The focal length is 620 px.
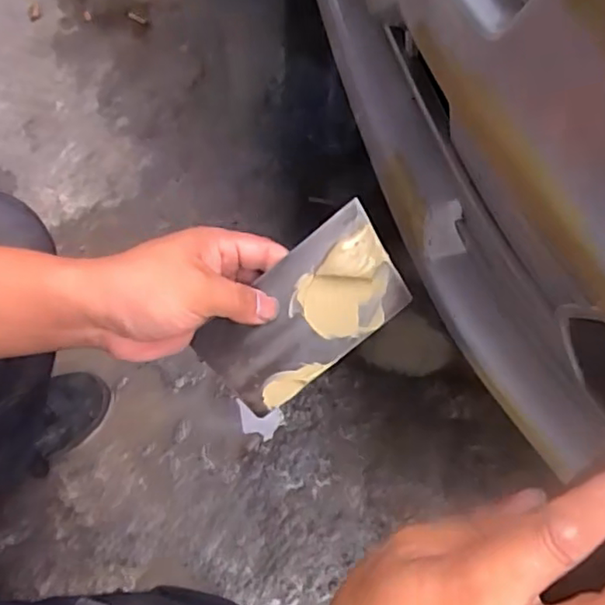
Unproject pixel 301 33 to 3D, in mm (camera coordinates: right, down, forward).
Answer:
(-2, -616, 1423)

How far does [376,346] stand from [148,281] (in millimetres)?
555

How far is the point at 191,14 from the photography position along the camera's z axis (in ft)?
3.801

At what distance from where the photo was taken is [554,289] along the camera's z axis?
32.9cm

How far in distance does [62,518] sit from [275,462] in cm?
26.4

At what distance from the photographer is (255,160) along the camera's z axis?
3.394 ft

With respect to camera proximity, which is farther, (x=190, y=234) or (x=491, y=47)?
(x=190, y=234)

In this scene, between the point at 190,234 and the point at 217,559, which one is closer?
the point at 190,234

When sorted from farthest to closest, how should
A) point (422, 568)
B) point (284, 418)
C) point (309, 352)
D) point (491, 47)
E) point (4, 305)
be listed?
point (284, 418)
point (309, 352)
point (4, 305)
point (491, 47)
point (422, 568)

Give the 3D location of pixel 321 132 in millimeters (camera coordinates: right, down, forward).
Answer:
(31, -284, 1038)

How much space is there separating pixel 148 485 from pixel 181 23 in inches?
32.95

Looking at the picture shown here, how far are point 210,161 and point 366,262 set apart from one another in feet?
2.341

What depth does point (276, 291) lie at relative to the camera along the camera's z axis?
385mm

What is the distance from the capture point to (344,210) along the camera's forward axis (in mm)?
377

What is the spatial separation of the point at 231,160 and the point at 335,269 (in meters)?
0.711

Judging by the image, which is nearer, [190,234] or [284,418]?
[190,234]

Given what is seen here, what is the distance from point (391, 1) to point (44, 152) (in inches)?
30.76

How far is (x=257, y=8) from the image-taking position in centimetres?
140.8

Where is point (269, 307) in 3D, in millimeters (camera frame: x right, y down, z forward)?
(-21, 3, 381)

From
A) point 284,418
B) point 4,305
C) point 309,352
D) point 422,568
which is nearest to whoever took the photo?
point 422,568

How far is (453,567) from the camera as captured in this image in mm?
221

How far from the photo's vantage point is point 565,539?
0.210 m

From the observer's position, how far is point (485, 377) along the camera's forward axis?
0.421 metres
